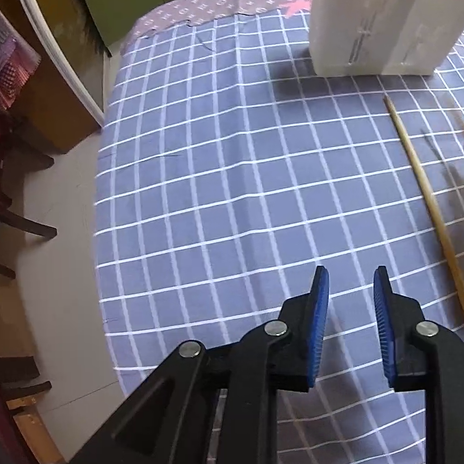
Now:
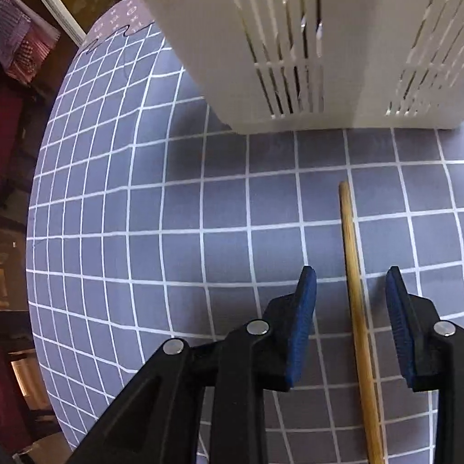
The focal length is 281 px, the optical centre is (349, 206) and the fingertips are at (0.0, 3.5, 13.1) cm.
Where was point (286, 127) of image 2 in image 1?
[348, 73]
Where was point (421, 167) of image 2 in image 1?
[420, 91]
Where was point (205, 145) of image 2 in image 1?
[300, 82]
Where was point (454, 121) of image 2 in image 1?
[429, 70]
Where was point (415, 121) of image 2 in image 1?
[412, 69]
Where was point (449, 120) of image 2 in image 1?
[428, 68]
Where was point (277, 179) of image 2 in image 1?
[350, 97]
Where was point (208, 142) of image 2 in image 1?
[301, 81]
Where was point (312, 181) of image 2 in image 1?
[369, 97]
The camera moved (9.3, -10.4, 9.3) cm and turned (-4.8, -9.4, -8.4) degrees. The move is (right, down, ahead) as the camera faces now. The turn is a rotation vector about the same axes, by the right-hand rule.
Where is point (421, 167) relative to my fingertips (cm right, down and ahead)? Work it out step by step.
Match in image 1: (420, 91)
Lens distortion: too large to triangulate
Depth ≈ 14.6 cm
Right of the camera = (x - centre x) * depth / focal length = (421 - 349) * 14.6 / 281 = 3.7 cm
Down from the camera = (y - centre y) * depth / focal length = (167 - 206) * 14.6 / 281 = -2.0 cm
From the fingertips = (right, down, depth) - fingertips = (3.7, -2.0, 14.6) - (0.0, 3.5, 13.1) = (3.7, -5.5, 1.5) cm
Between the fingers? no
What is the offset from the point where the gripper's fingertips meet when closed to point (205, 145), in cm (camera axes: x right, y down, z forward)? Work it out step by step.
Match in image 1: (300, 82)
Lens distortion: too large to triangulate
Depth ≈ 14.1 cm
Right of the camera ≈ -8.1 cm
Down from the camera ≈ -3.4 cm
From the fingertips = (right, down, depth) - fingertips = (-8.1, -3.4, 14.1) - (0.0, 3.5, 13.1) = (-8.1, -6.9, 1.0) cm
Between the fingers? no
